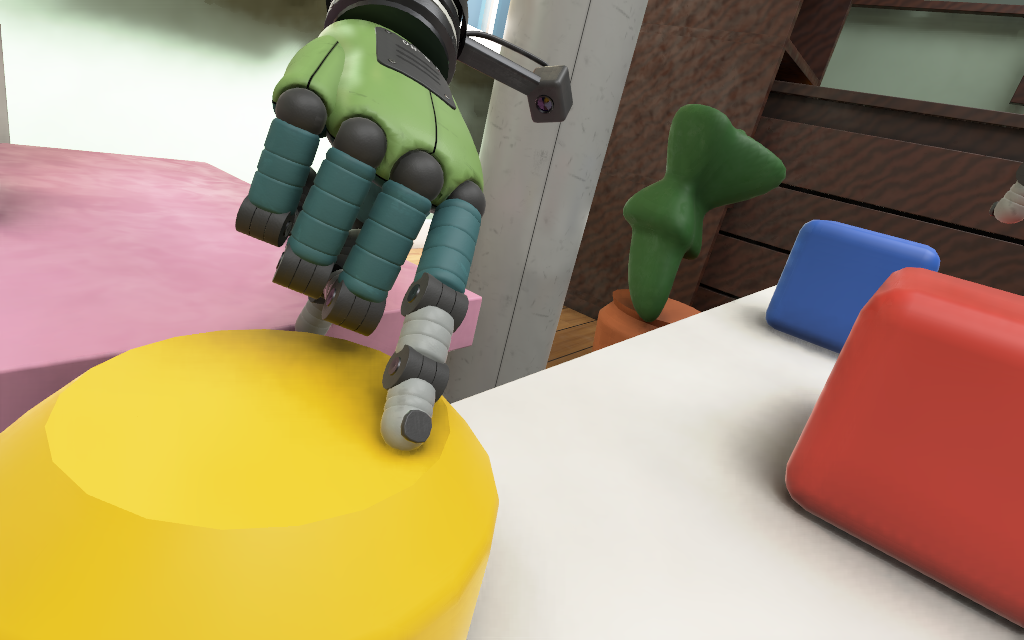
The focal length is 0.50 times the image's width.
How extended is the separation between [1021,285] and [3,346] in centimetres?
181.7

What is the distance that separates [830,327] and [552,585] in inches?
21.52

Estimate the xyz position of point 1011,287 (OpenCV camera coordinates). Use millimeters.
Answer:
(1235, -80, 1316)

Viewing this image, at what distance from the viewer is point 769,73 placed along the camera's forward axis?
1504mm

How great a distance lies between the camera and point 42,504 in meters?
0.108

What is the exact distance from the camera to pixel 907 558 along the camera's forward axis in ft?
0.845

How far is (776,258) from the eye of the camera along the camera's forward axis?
1.630 metres

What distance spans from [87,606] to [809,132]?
1.813 metres

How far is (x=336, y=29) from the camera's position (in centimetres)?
20.9

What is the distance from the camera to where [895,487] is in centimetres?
25.5

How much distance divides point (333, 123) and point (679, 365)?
37.0 cm

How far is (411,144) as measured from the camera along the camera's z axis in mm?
173

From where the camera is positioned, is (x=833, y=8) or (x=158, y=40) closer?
(x=158, y=40)

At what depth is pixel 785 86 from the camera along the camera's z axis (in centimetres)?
155.3

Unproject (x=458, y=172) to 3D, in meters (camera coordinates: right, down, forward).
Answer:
(-0.019, -0.051, 0.184)

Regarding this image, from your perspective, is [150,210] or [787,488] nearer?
[787,488]

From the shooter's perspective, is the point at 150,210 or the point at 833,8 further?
the point at 833,8

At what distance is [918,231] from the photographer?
1.412 m

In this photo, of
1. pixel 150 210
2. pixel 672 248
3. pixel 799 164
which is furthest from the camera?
pixel 799 164

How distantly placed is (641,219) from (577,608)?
3.761ft

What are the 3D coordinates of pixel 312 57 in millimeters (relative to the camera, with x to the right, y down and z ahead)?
(-68, -89, 181)

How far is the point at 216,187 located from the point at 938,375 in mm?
567

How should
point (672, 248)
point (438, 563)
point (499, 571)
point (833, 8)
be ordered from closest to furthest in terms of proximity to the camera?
point (438, 563)
point (499, 571)
point (672, 248)
point (833, 8)
